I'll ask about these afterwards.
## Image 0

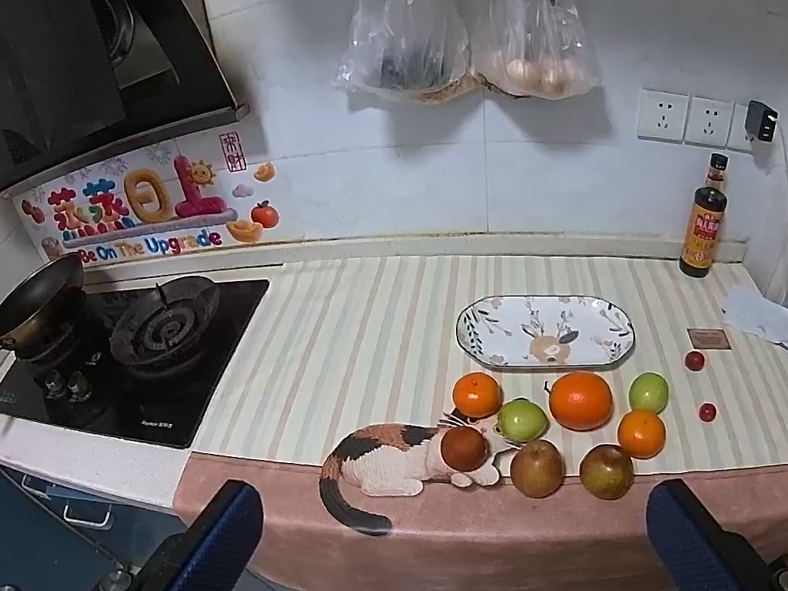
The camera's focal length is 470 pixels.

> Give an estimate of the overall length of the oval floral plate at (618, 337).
280 mm.
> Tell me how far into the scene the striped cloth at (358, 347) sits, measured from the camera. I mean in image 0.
739 mm.
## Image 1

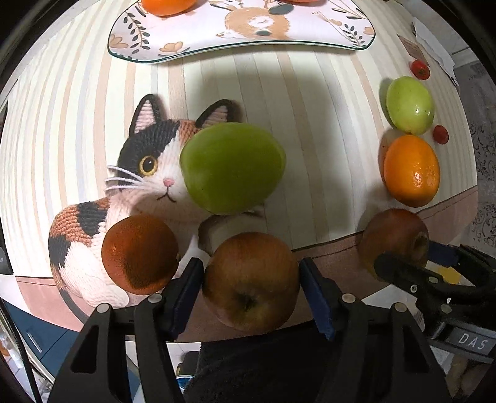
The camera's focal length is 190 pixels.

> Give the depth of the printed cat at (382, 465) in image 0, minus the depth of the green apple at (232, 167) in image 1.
495 mm.
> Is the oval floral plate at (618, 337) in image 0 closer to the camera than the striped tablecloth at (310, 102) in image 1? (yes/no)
No.
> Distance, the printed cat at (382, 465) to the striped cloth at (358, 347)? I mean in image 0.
225 mm.
